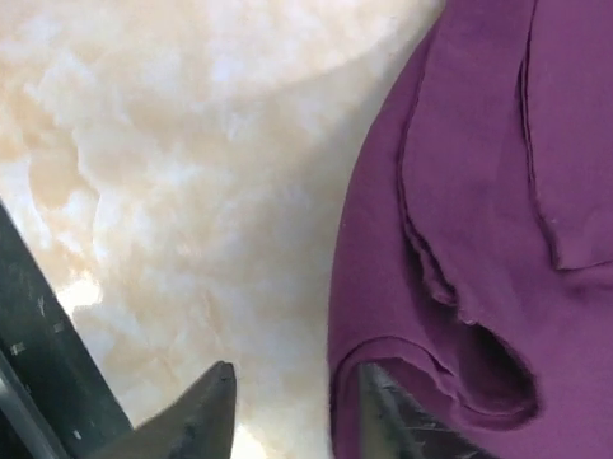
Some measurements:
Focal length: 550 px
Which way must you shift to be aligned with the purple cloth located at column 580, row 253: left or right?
Right.
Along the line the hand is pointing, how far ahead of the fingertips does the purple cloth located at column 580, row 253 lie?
Around 0.151 m.
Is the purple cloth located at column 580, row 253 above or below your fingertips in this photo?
Above.
